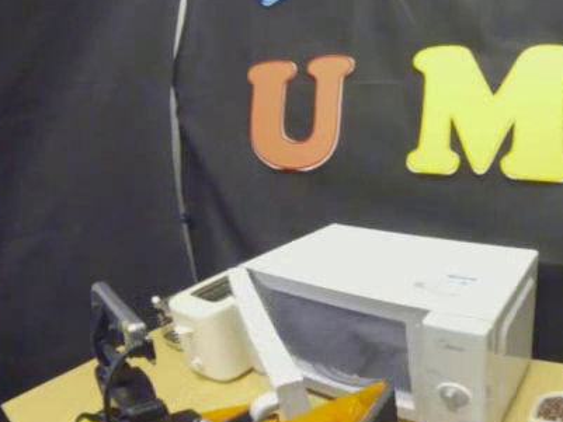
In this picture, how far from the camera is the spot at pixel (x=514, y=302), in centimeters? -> 52.6
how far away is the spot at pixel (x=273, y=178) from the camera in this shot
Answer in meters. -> 1.084
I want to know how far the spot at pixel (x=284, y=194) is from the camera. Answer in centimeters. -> 108.0
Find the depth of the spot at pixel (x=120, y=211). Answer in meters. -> 1.174
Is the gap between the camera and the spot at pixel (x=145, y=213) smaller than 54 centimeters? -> no
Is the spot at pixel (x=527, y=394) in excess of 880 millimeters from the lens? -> no
